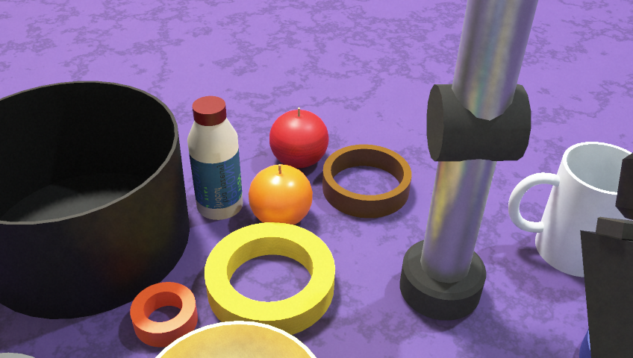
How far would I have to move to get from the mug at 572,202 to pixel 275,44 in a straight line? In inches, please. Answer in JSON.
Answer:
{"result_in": 20.2}
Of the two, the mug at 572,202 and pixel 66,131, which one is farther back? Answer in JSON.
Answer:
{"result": "pixel 66,131"}
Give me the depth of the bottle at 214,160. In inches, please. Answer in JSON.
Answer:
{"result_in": 23.1}
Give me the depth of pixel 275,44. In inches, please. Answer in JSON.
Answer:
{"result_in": 36.0}
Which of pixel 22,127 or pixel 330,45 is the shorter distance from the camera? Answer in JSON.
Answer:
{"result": "pixel 22,127"}
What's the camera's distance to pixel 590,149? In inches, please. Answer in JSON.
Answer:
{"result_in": 22.7}
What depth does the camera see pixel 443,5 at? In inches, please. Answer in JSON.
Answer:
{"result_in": 40.3}
